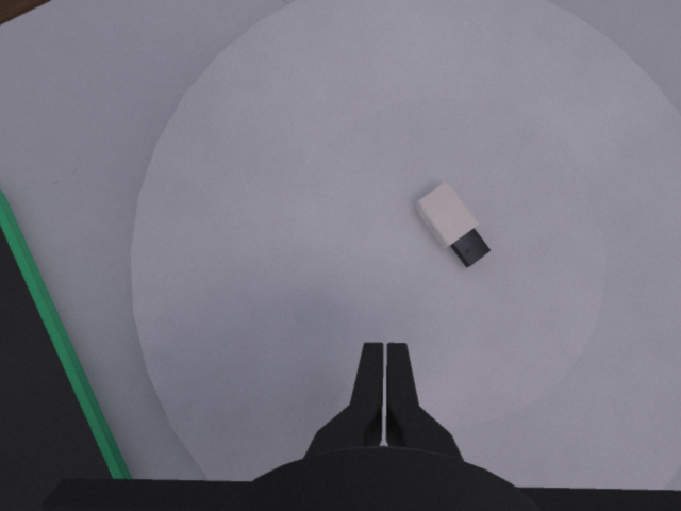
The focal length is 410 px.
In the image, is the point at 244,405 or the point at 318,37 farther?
the point at 318,37

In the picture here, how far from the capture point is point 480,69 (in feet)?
0.58

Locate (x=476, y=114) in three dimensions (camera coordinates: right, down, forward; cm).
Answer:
(6.2, -6.4, 18.0)

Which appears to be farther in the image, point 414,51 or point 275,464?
point 414,51

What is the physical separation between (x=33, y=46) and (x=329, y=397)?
18.8cm

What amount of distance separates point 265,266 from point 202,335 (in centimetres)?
3.4

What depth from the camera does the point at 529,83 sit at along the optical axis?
0.583 ft

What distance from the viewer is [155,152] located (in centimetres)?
16.1

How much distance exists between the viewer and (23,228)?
17.1 centimetres

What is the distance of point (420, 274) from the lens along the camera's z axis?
0.553 feet

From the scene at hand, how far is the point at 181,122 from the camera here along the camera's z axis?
16.3cm

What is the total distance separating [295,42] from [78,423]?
0.545ft

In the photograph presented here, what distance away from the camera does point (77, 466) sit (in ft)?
0.50

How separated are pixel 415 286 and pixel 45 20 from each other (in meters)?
0.19

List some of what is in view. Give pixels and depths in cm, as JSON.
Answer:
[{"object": "plate", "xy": [350, 257], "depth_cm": 16.9}, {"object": "phone", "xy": [2, 366], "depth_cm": 15.6}, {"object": "plug", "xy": [452, 224], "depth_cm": 16.4}]

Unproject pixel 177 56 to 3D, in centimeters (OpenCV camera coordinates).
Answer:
(-6.9, -8.6, 18.4)

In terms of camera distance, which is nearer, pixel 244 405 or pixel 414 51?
pixel 244 405

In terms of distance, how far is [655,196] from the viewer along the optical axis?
0.555ft
